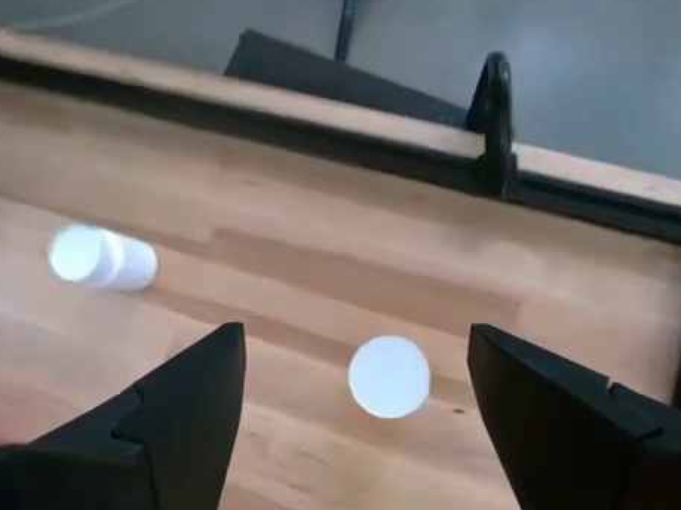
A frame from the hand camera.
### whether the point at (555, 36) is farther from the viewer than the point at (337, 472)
yes

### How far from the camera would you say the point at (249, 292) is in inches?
14.0 in

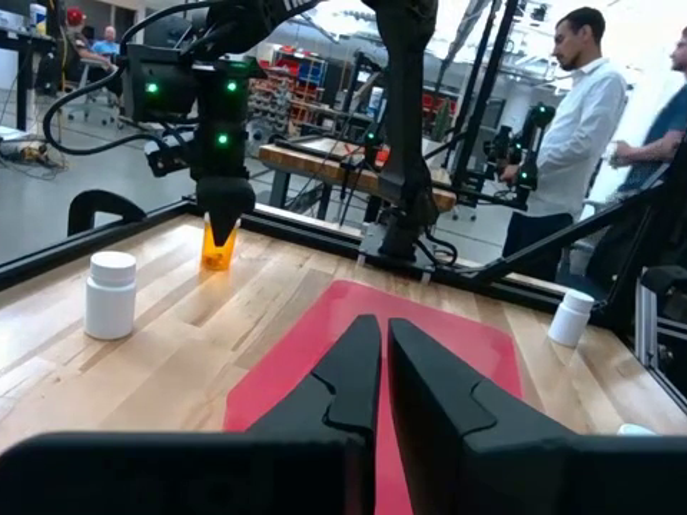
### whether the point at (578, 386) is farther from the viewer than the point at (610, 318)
no

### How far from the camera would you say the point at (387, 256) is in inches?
29.1 in

